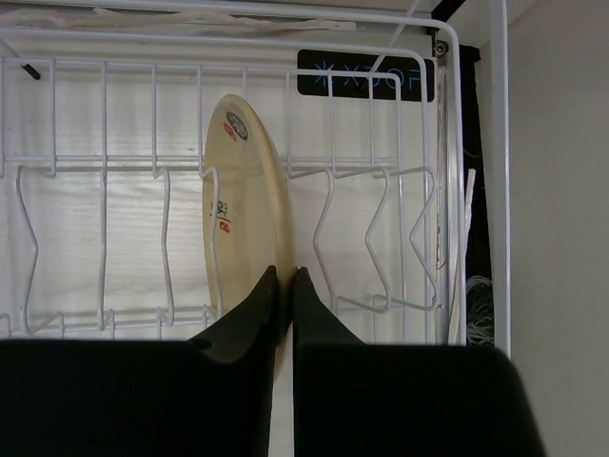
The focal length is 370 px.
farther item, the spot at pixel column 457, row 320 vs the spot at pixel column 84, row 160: The spot at pixel column 457, row 320.
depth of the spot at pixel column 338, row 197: 28.8 cm.
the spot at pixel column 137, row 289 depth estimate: 26.7 cm.
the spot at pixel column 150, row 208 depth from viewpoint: 26.7 cm.
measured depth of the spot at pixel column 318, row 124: 28.2 cm.
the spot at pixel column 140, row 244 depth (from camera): 26.7 cm.
